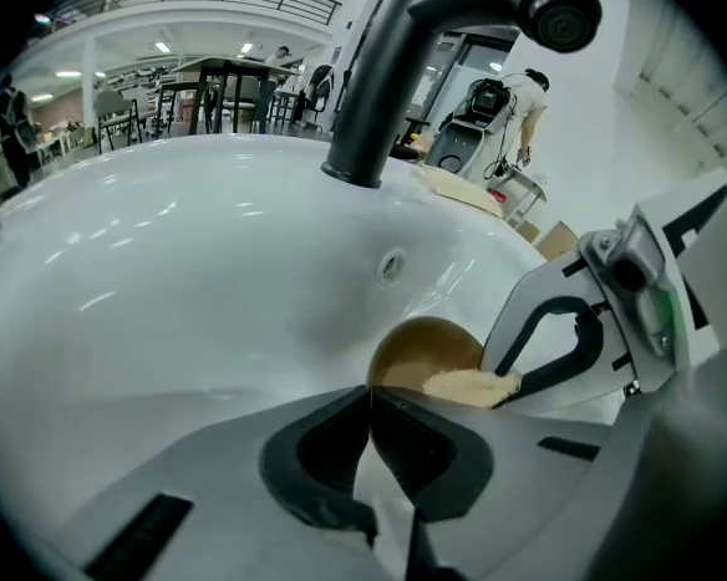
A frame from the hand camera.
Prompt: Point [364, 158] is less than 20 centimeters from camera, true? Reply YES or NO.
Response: YES

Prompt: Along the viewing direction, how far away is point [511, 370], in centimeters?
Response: 10 centimeters

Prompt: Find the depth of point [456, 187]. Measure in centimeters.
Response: 21 centimeters

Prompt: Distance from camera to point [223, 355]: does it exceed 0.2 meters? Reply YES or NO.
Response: NO

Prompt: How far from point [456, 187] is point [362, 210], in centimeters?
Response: 18 centimeters

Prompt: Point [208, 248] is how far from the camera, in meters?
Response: 0.07 meters

